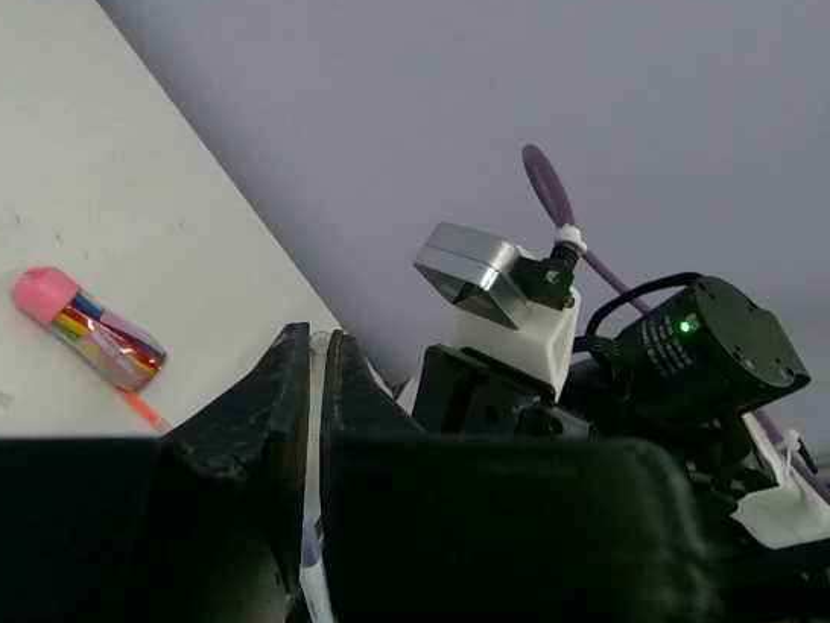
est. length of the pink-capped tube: 0.132 m.
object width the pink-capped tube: 0.040 m.
